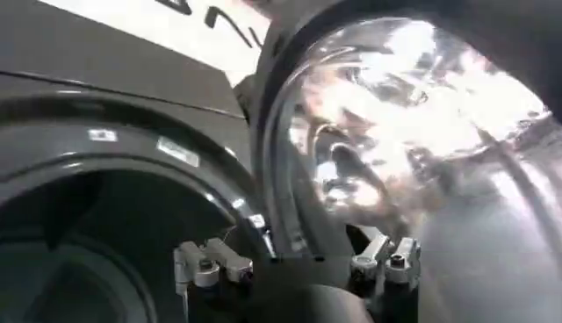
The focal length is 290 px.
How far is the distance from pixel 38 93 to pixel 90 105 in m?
0.058

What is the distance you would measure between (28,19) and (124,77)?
0.404 feet

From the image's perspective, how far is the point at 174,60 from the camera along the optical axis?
57.6cm

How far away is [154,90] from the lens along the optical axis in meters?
0.487

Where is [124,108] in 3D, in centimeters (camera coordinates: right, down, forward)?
(-23.1, -8.0, 43.0)

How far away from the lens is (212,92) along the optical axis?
615mm

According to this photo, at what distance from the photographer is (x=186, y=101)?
0.537 metres

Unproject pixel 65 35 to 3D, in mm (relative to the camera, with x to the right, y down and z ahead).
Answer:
(-299, -177, 402)

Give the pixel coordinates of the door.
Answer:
(395, 123)

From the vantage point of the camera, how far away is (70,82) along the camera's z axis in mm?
375

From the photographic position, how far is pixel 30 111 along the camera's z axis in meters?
0.338

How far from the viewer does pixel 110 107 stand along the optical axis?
414mm

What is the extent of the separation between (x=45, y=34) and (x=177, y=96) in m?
0.198

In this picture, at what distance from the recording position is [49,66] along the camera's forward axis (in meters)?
0.360
